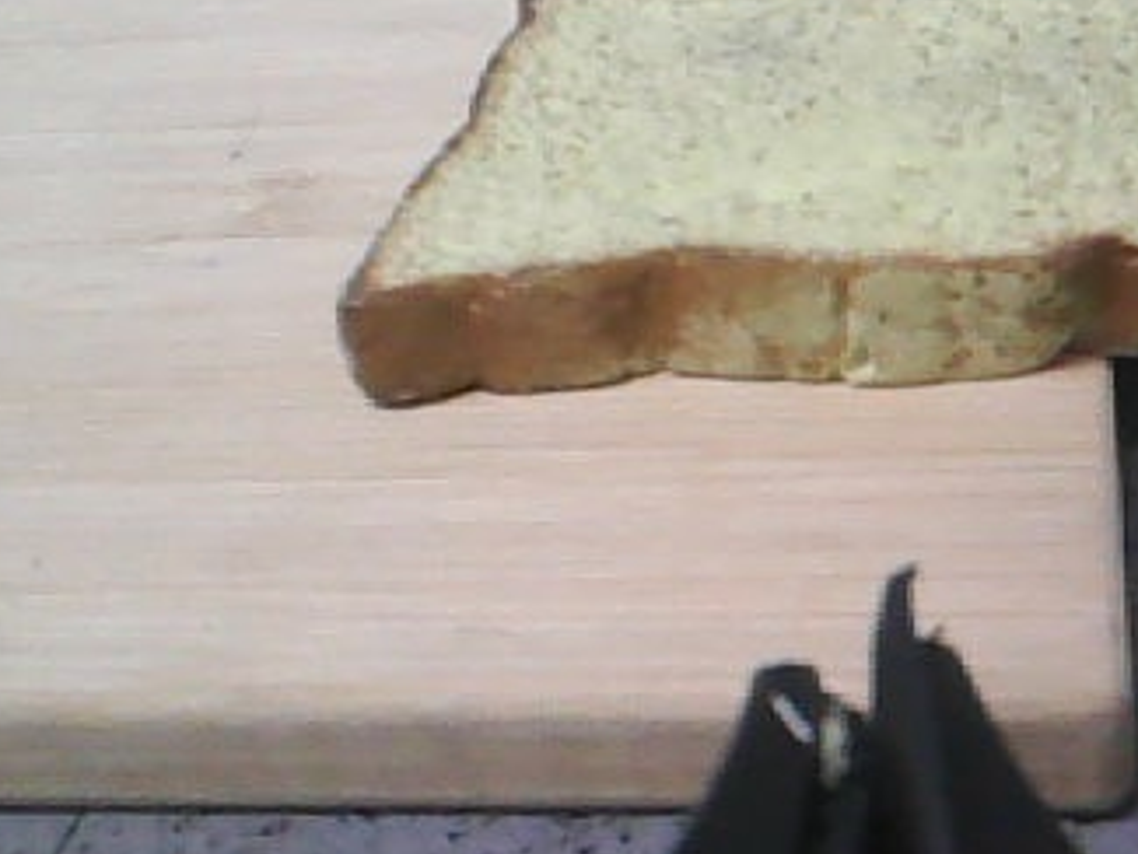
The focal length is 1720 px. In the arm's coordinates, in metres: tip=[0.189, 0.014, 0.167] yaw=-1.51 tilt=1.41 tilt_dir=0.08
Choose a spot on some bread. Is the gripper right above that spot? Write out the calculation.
Bread: pixel (877, 162)
Going straight down, the gripper lands: below the image
Gap right in the image ~ 0.001 m
Gap up in the image ~ 0.148 m
Image right, in the arm's axes = (cos(yaw), sin(yaw)) = (cos(-1.51), sin(-1.51)) = (0.061, -0.998)
Image up, in the arm's axes = (-sin(yaw), cos(yaw)) = (0.998, 0.061)
Move = gap right * image right + gap up * image up = 0.001 * (0.061, -0.998) + 0.148 * (0.998, 0.061) = (0.148, 0.008) m
Target = tip + move = (0.189, 0.014) + (0.148, 0.008) = (0.337, 0.022) m
Length of the move = sqrt(0.148**2 + 0.008**2) = 0.148 m
Lined up (within 0.02 m)? 0.148 >= 0.02, so no
